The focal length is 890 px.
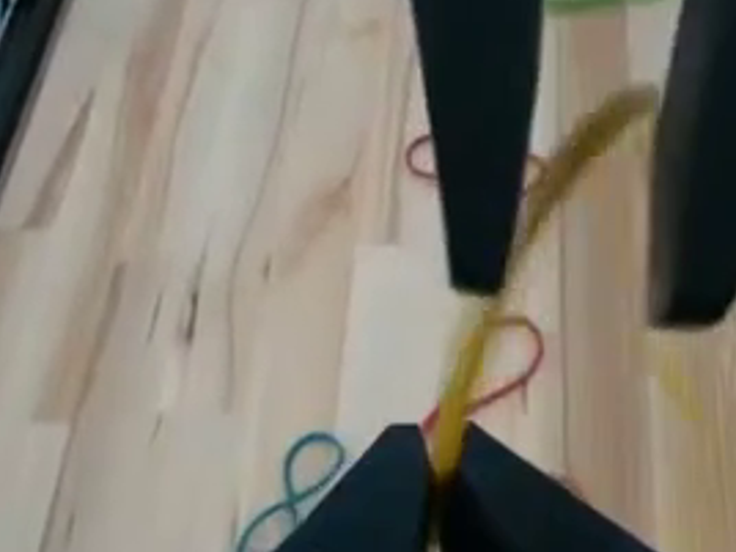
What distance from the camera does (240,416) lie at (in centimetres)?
40.0

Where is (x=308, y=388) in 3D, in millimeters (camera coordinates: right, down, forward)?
(-27, 51, 399)

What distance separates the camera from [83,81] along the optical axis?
0.551m

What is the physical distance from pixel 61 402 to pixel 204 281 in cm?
9.1

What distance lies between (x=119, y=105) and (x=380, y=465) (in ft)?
1.575

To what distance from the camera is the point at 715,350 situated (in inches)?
14.26

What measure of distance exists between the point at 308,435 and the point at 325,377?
2.8 centimetres

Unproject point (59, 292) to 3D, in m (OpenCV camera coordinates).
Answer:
(-0.163, 0.009, 0.466)

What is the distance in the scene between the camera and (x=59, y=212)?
1.628 ft

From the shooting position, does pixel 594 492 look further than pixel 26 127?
No

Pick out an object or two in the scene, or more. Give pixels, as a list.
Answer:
- yellow band (454, 377)

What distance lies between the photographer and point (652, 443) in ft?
1.142

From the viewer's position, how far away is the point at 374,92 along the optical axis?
1.587 ft

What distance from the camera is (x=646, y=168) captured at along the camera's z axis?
415 millimetres

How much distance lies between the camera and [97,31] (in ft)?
1.877

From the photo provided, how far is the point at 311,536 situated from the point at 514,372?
0.313 metres

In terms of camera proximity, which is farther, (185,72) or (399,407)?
(185,72)

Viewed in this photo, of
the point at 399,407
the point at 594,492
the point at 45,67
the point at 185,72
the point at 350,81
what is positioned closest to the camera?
the point at 594,492
